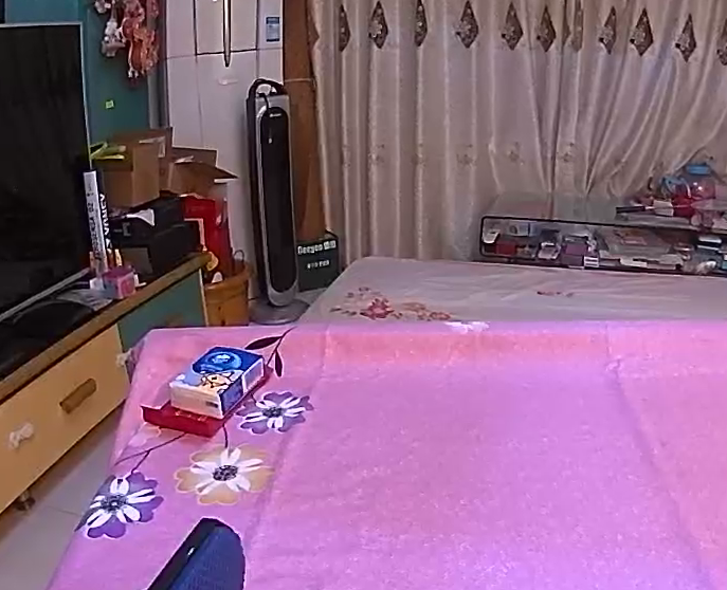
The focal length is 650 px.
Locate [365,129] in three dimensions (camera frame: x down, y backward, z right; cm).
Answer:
(-75.2, -291.5, -0.8)

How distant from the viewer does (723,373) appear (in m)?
0.505

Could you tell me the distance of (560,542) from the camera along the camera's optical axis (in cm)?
34.4

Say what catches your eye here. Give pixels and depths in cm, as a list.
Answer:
- pink flowered tablecloth [506,500]: 38.8 cm
- blue tissue pack [220,379]: 51.7 cm

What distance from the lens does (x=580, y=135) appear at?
9.035ft

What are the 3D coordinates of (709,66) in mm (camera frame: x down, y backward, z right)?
(-1033, -2408, 1436)

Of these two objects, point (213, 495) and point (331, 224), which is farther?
point (331, 224)

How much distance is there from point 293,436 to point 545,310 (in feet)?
5.574

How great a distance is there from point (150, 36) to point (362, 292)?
1.306 m

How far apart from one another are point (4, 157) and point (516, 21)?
6.902 ft

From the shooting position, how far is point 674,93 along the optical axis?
251.2cm

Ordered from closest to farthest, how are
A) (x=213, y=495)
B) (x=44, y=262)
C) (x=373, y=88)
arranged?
(x=213, y=495)
(x=44, y=262)
(x=373, y=88)

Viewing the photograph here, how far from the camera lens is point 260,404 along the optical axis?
1.732ft

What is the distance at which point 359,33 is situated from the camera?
2.785 metres

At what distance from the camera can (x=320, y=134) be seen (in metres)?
2.965

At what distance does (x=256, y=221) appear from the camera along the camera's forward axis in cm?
259.0

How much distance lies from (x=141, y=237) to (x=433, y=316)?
994 millimetres

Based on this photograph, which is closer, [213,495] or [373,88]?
[213,495]
